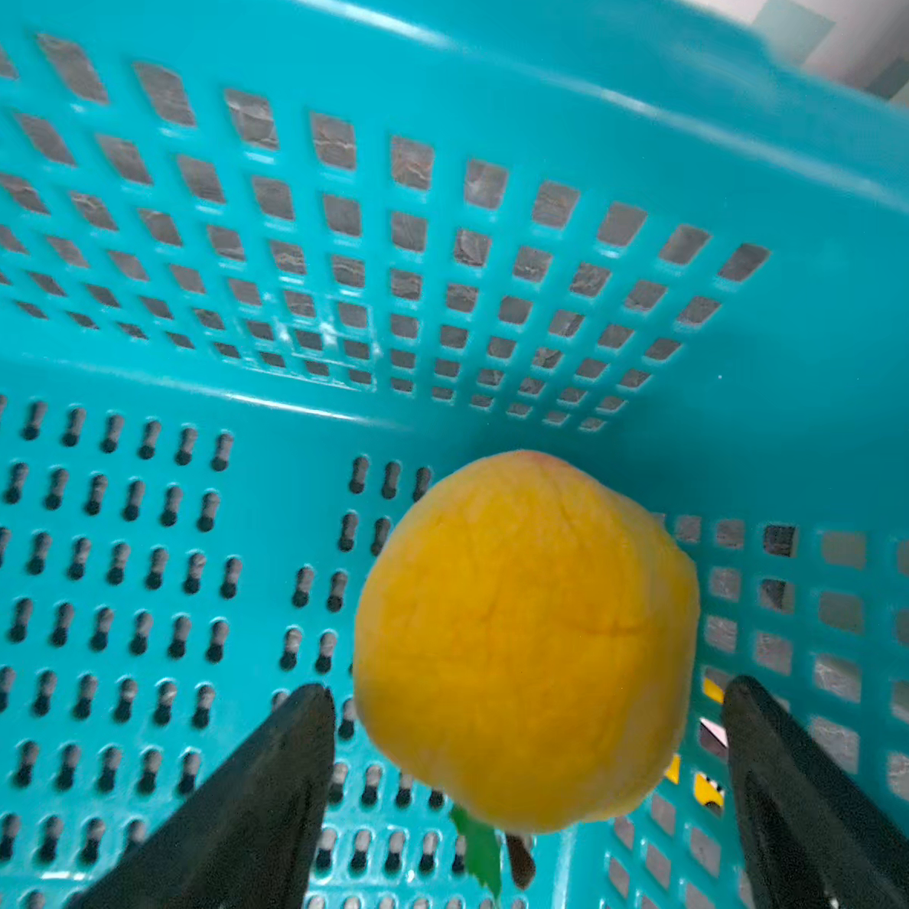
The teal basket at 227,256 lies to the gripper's left.
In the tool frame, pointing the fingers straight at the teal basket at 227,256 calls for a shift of 6 centimetres left and 7 centimetres up.
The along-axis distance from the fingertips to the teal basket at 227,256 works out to 4 centimetres.
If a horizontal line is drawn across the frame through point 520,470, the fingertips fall below it.
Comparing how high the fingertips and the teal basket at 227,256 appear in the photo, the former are lower.
